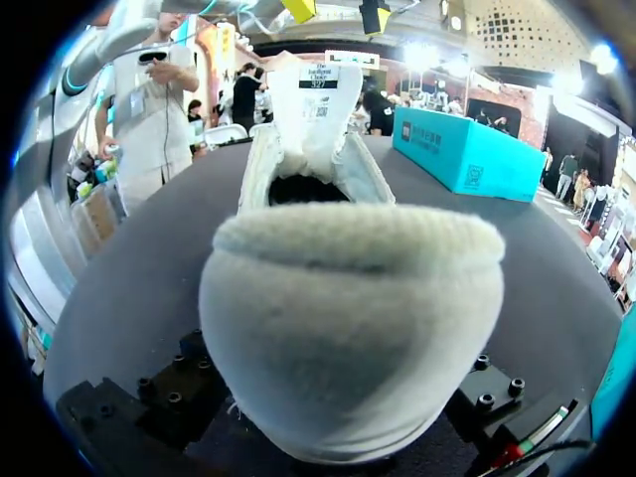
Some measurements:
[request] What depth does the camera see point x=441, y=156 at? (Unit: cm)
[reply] 34.8 cm
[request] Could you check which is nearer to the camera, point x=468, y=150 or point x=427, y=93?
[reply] Point x=468, y=150
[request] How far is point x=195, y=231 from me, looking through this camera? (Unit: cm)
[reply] 22.7 cm
